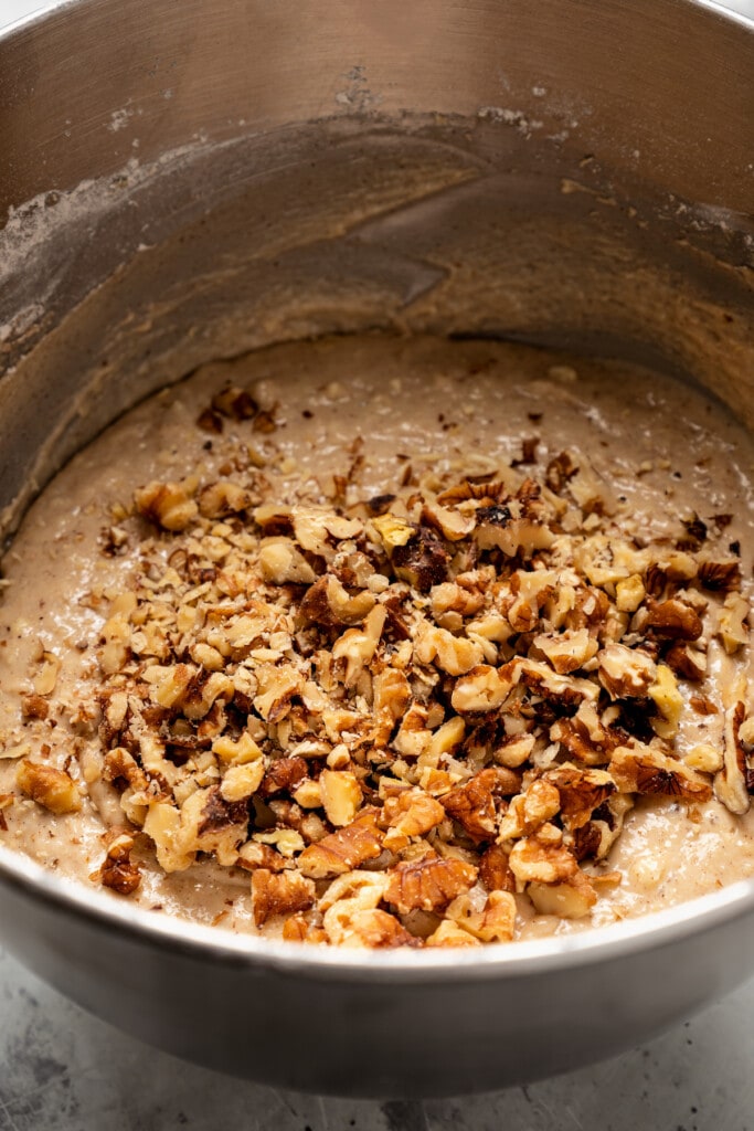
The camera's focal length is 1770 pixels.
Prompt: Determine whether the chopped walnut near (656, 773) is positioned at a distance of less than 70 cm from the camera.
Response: yes

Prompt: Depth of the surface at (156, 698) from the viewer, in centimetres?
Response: Close to 40 cm.

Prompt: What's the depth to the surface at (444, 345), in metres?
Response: 0.49 m, roughly.

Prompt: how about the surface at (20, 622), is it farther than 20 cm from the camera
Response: yes

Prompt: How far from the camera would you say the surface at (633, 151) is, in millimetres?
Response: Approximately 446 mm.

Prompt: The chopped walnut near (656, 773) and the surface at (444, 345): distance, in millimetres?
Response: Roughly 154 mm.

